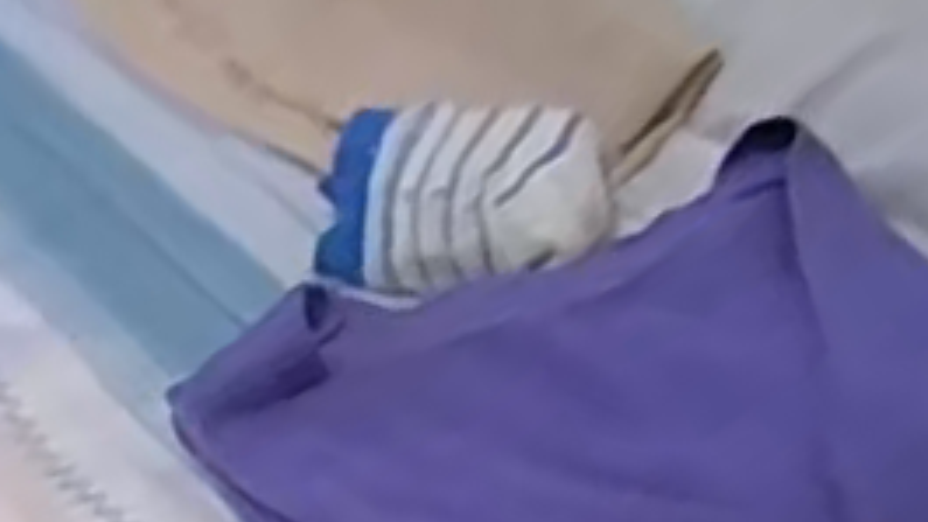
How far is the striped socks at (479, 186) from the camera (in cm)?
72.5
